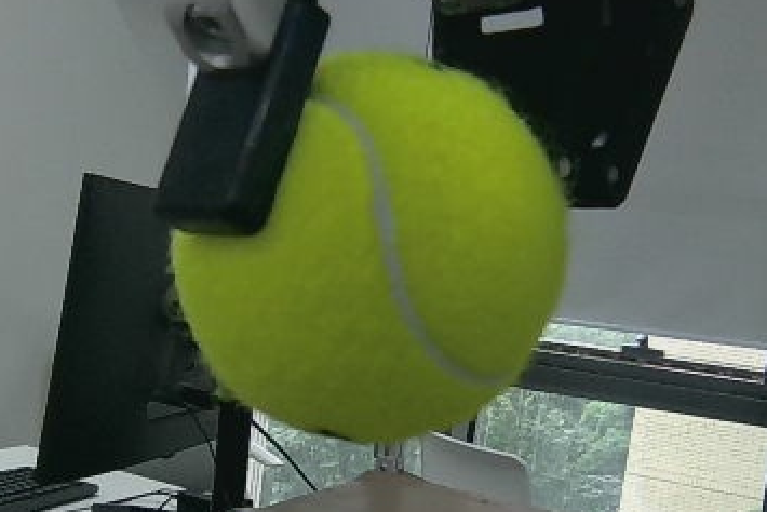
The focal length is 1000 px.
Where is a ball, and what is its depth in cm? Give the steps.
Location: (392, 292)
Opposite edges: (256, 407), (513, 112)
Size in the image = √((513 − 256)² + (407 − 112)²) = 391 px
True size ≈ 6.8 cm
Depth = focal length × true size / size in the image = 1000 × 6.8 / 391 = 17.4 cm
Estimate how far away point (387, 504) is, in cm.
121.3
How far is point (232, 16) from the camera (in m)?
0.156
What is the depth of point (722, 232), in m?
2.271
